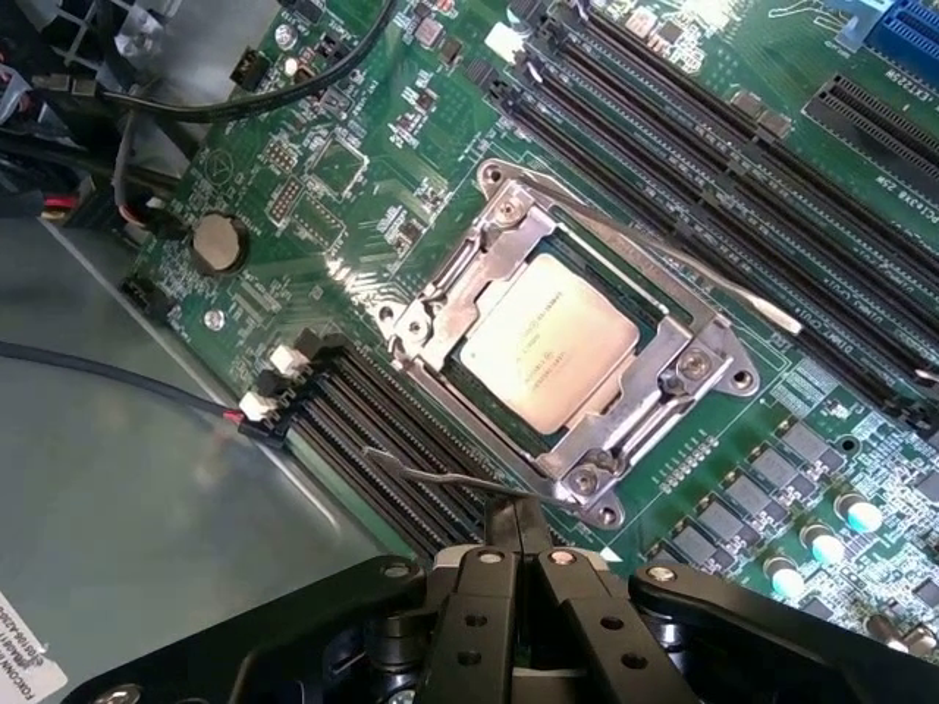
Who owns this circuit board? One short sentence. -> I can't tell who owns the board from this photo.
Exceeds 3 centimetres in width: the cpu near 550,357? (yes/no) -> Yes
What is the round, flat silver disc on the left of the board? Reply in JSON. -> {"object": "coin cell battery"}
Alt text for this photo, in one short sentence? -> A black gripper reaches over a green computer motherboard with an exposed processor.
